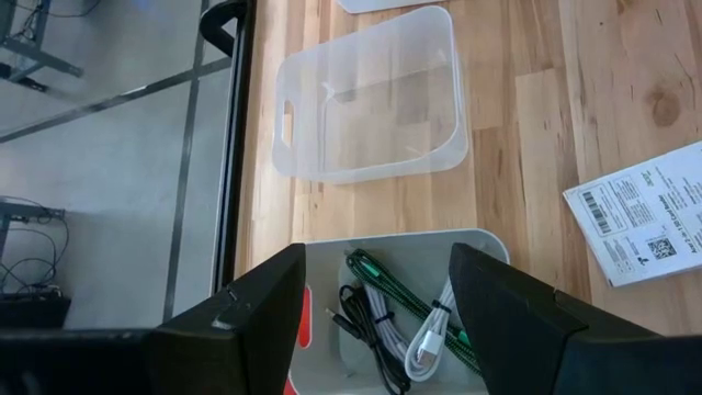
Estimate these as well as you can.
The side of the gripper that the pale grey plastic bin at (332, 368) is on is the left.
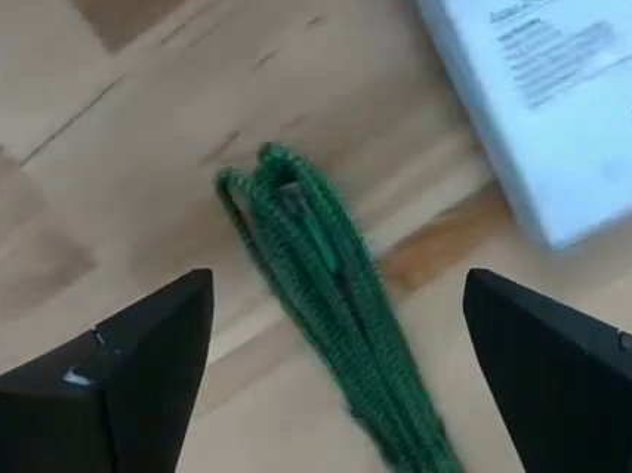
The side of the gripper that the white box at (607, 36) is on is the right.
